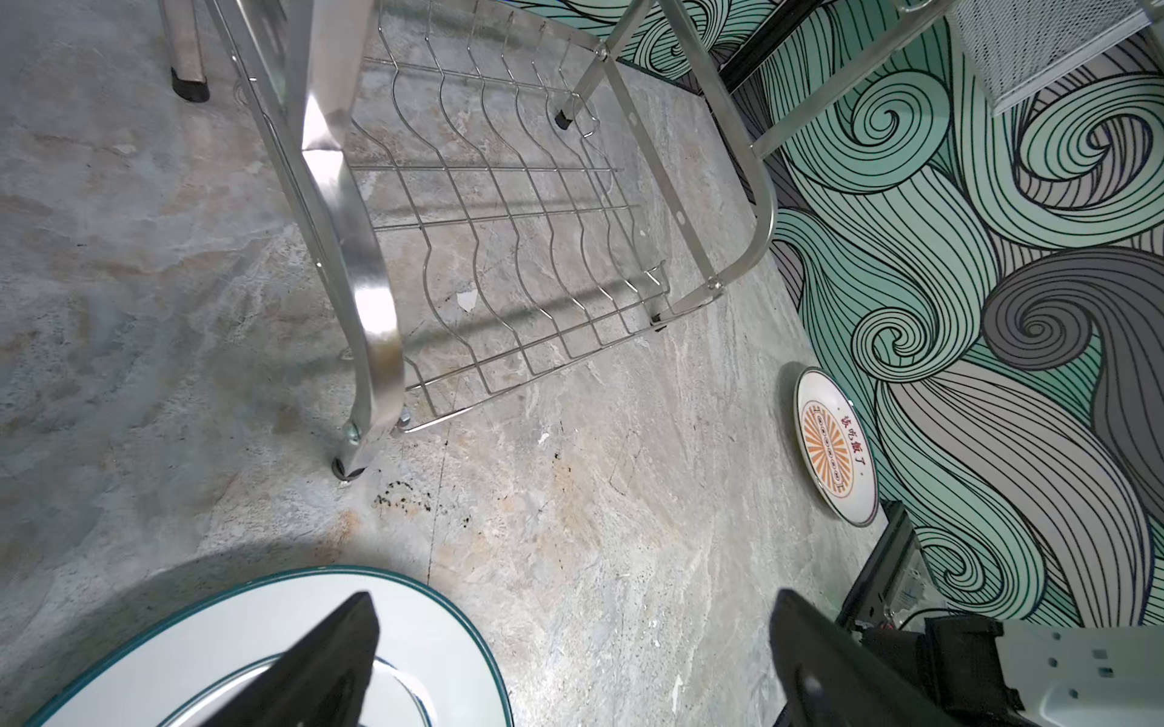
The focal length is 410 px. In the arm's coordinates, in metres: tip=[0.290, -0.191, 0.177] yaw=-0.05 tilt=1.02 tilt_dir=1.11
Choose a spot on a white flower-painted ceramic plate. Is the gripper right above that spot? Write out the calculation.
White flower-painted ceramic plate: pixel (163, 683)
Going straight down, the gripper lands at: (408, 593)
Gap right in the picture ≈ -0.087 m
Gap up in the picture ≈ -0.028 m
Picture right, in the arm's axes = (cos(yaw), sin(yaw)) = (cos(-0.05), sin(-0.05)) = (0.999, -0.050)
Picture up, in the arm's axes = (-sin(yaw), cos(yaw)) = (0.050, 0.999)
Move = gap right · picture right + gap up · picture up = -0.087 · (0.999, -0.050) + (-0.028) · (0.050, 0.999) = (-0.088, -0.024) m
New position = tip + move = (0.290, -0.191) + (-0.088, -0.024) = (0.202, -0.215) m
Length of the move = √((-0.088)² + (-0.024)²) = 0.091 m
Lined up (within 0.02 m)? 0.091 ≥ 0.02, so no
